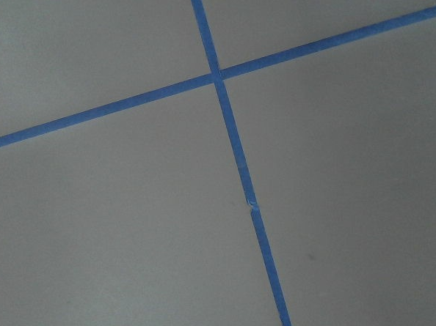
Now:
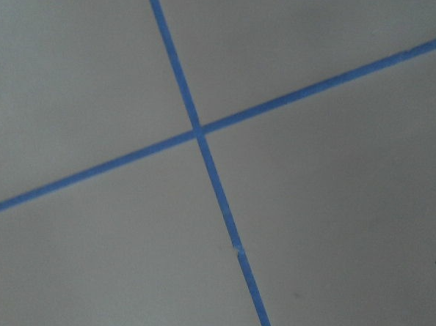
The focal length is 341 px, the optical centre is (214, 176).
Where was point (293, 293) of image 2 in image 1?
[307, 254]
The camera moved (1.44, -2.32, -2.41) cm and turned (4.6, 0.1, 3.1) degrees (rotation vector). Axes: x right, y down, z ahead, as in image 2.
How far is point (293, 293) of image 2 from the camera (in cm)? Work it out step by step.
In image 1: (307, 254)
Lens distortion: small
Without the rotation = (307, 254) rotated by (-4.6, -0.1, -3.1) degrees = (313, 278)
Disparity in x = 313 - 293 = 20 px
Pixels from centre = 313 - 214 = 99 px
Depth = (focal length * move right - pixels from centre * move ahead) / disparity = (341 * 1.44 - 99 * (-2.41)) / 20 = (491.04 - (-238.59)) / 20 = 729.63 / 20 = 36.5 cm
